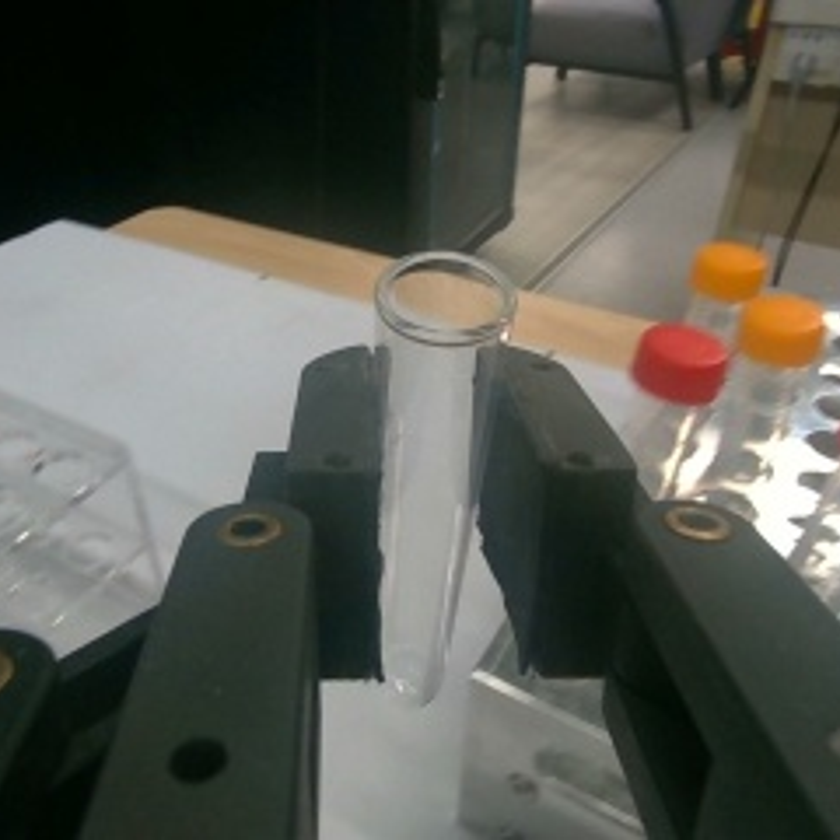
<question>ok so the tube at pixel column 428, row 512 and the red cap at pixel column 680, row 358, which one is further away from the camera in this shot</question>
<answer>red cap</answer>
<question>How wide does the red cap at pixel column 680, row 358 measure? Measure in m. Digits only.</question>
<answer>0.019</answer>
